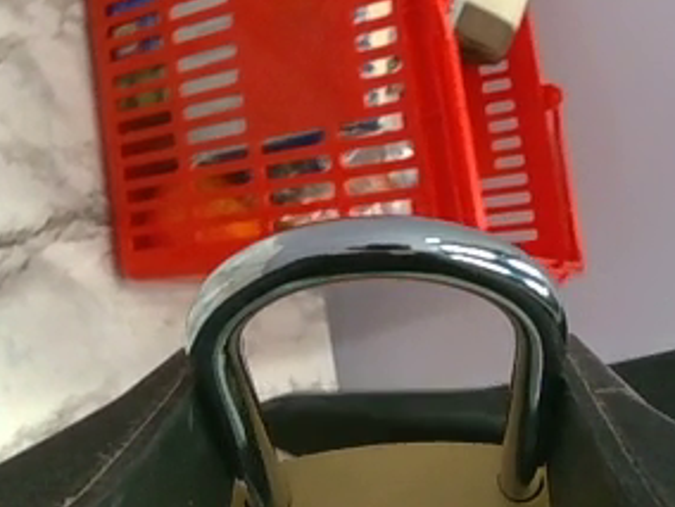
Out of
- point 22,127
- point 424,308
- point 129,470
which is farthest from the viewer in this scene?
point 424,308

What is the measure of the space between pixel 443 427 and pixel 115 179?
44.8 cm

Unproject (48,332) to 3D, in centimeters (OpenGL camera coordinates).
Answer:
(-15.6, -4.2, -52.5)

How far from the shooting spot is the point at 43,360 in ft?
1.698

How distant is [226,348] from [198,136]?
43.9cm

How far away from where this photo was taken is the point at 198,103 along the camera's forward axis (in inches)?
21.73

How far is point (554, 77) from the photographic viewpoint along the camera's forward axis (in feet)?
2.670

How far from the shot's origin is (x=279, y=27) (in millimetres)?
523

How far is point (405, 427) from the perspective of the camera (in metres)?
0.169

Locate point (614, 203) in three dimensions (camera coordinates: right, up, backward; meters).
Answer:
(0.242, 0.044, -0.793)

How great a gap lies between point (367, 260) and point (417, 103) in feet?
1.210

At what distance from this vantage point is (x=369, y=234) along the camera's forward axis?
0.116 meters

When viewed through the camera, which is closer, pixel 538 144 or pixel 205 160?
pixel 205 160

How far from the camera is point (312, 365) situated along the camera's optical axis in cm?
81.2

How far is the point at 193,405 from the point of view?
11.7 cm

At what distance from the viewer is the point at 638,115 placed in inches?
30.85

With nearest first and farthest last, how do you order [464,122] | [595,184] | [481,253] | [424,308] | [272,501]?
[481,253], [272,501], [464,122], [595,184], [424,308]

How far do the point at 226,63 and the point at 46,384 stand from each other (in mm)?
203

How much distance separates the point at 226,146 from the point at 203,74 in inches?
1.82

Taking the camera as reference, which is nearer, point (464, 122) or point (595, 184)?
point (464, 122)

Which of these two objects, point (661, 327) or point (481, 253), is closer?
point (481, 253)

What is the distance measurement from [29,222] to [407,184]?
20.9 centimetres

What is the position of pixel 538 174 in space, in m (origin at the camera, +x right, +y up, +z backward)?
(0.164, 0.064, -0.746)
